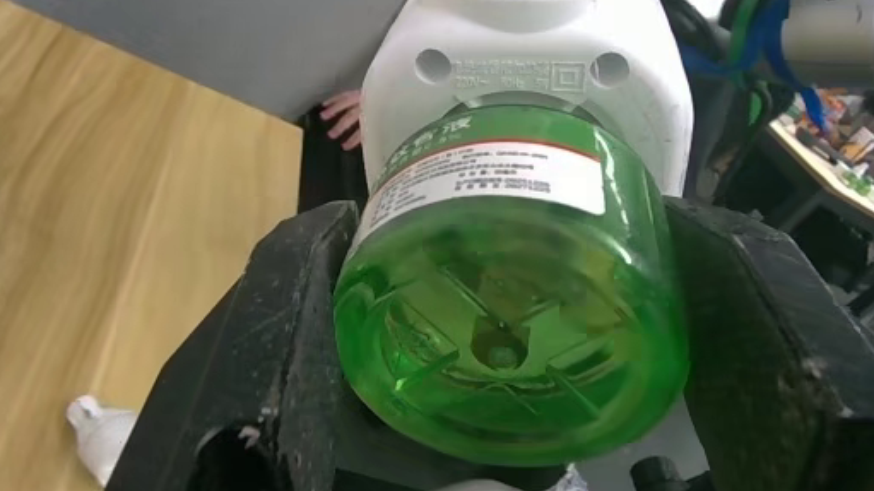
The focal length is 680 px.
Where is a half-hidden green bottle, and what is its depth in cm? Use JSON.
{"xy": [512, 331], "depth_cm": 8.2}
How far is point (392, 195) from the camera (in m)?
0.085
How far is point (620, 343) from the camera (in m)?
0.079
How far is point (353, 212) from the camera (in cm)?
9.2
